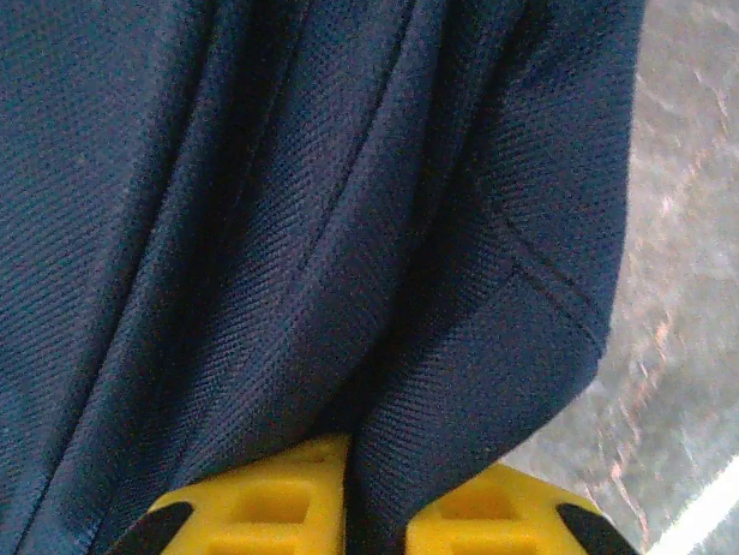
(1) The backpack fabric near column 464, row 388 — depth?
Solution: 0.060 m
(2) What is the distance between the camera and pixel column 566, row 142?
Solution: 0.056 m
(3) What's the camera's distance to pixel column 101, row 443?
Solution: 0.072 m
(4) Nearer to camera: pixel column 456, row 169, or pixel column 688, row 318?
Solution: pixel column 456, row 169
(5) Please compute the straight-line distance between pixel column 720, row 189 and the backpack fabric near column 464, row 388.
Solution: 0.109 m
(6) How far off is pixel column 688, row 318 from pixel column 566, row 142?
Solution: 0.098 m
